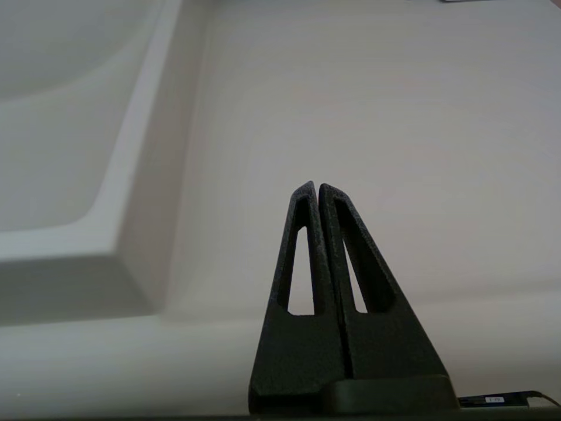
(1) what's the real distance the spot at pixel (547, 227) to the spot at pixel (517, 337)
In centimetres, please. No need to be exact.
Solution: 8 centimetres
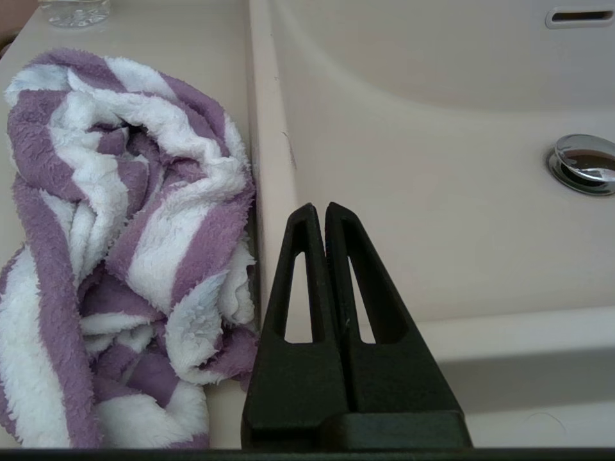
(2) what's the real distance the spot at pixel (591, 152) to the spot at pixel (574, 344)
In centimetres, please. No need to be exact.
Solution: 32 centimetres
